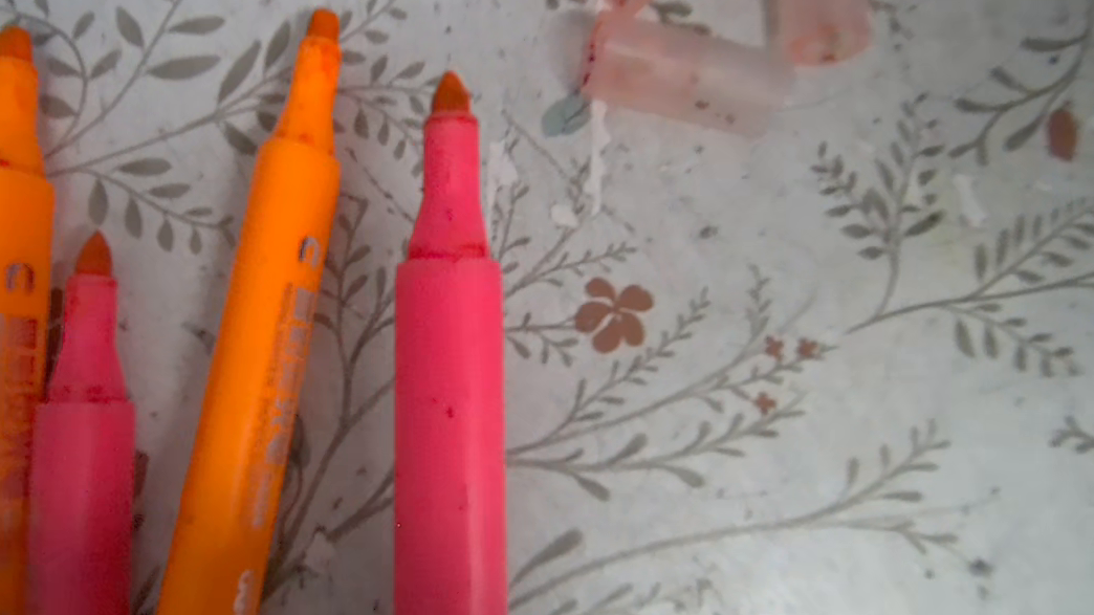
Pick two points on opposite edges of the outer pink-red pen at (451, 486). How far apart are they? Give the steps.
True size: about 1.3 cm
Edges: (395, 486), (504, 486)
Size in pixels = 504 - 395 = 109 px
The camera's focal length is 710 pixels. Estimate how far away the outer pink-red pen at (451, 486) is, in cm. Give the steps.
Depth = focal length * true size / size in pixels = 710 * 1.3 / 109 = 8.5 cm
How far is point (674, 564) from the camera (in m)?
0.124
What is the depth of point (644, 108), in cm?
13.0
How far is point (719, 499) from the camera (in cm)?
12.6
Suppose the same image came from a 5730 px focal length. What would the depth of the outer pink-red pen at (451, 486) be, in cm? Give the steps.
Depth = focal length * true size / size in pixels = 5730 * 1.3 / 109 = 68.3 cm
